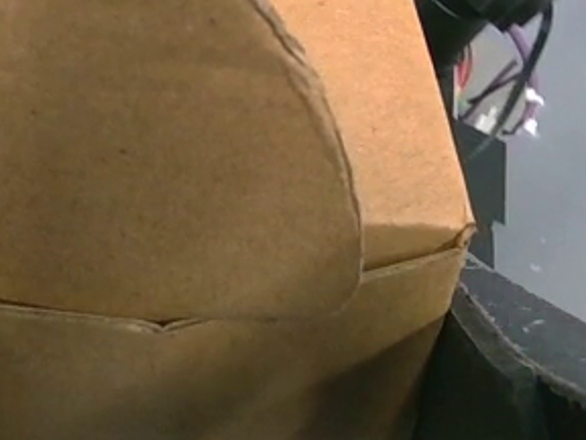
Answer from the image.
I'm checking: the box at x=153, y=135 further than 2 inches from the camera? Answer yes or no.
yes
From where this photo was taken, how far away is the spot at x=247, y=388 (inches)? Just the number.
3.9
Let me know the depth of the spot at x=338, y=104. (in inches) Just the number.
3.9
distance from camera to the spot at x=5, y=320 (inches)? Just the number.
3.4
Let me know the depth of the spot at x=29, y=131. (in inches) Just the number.
2.8
